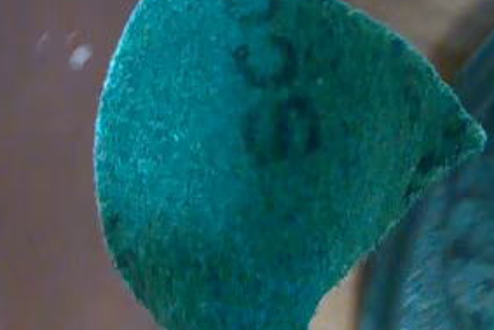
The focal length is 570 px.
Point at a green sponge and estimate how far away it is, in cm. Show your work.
Location: (285, 123)
Endpoints: (101, 96), (337, 278)
Apparent span = √((337 - 101)² + (278 - 96)²) = 298 px
True span ≈ 4.3 cm
Distance = focal length · true span / apparent span = 570 · 4.3 / 298 = 8.2 cm
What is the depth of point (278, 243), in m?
0.075
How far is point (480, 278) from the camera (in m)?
0.215
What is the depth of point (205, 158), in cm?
7.7
